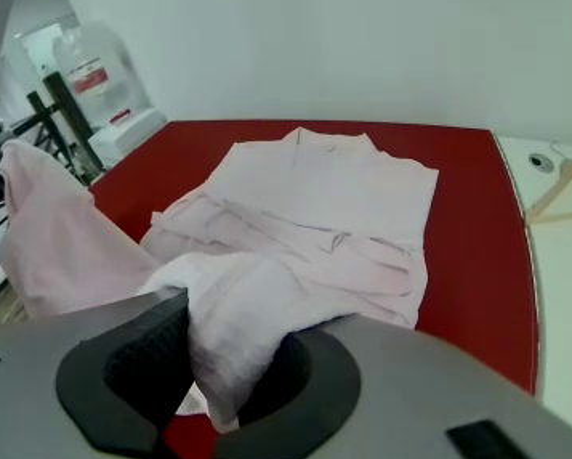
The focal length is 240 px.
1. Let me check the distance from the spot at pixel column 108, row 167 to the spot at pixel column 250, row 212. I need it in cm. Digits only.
94.1
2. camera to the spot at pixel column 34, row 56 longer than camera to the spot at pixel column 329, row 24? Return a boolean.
True
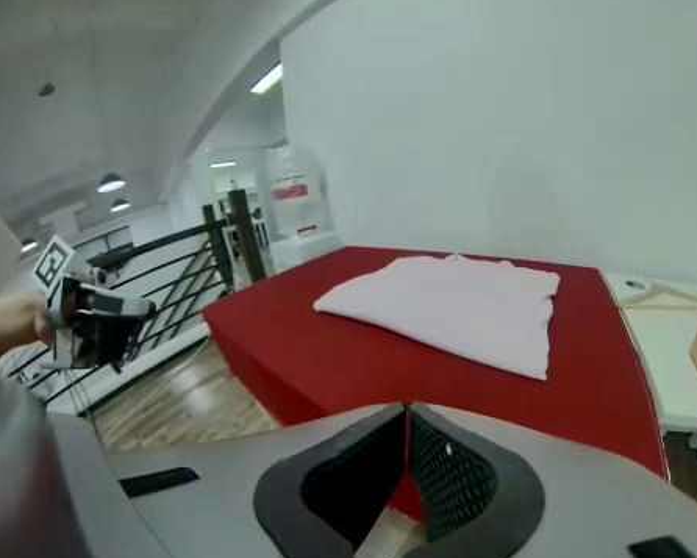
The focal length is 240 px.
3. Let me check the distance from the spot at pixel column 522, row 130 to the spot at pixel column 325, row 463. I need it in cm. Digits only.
92.8
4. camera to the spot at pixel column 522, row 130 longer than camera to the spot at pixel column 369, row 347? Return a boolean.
True
